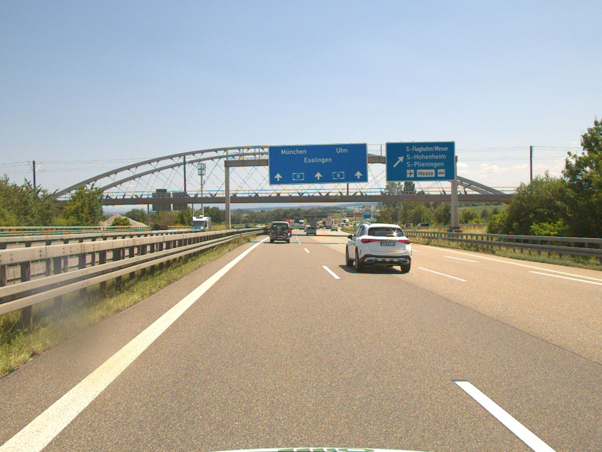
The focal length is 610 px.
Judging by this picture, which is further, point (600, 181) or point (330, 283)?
point (600, 181)

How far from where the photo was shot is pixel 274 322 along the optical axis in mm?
9901

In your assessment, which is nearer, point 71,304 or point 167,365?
point 167,365

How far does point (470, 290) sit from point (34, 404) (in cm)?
1236

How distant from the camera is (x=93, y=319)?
31.3 ft

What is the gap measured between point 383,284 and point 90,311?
8.59m

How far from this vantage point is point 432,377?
641 centimetres

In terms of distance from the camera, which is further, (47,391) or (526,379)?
(526,379)

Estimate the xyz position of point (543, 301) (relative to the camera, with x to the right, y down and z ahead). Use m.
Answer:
(5.31, 1.58, 13.35)

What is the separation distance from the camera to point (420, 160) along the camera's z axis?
187ft

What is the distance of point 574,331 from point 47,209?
6735 cm

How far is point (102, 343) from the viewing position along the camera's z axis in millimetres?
7993

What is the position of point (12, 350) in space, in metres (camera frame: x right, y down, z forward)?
(-3.52, 1.44, 7.39)

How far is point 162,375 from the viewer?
20.7 ft

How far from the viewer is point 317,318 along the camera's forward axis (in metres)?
10.3

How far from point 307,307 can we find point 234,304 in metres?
1.46

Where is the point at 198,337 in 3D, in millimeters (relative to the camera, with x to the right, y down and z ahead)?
(-1439, 1484, 8515)

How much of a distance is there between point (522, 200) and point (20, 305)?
39.2 m

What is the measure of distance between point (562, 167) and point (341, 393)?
32781mm

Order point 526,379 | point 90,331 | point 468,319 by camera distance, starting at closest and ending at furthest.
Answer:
point 526,379 < point 90,331 < point 468,319

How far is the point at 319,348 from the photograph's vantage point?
784 cm

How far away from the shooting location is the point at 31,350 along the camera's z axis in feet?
23.1

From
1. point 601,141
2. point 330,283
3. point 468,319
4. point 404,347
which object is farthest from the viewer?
point 601,141
